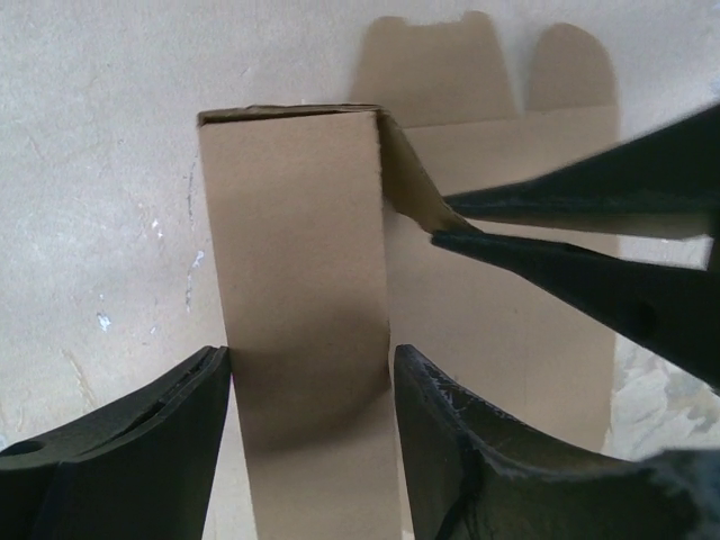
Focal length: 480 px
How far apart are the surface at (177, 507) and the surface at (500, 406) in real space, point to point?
Around 0.210 metres.
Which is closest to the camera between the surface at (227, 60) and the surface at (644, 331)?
The surface at (644, 331).
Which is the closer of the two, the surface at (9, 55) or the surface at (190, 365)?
The surface at (190, 365).
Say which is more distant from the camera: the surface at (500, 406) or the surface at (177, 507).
The surface at (500, 406).
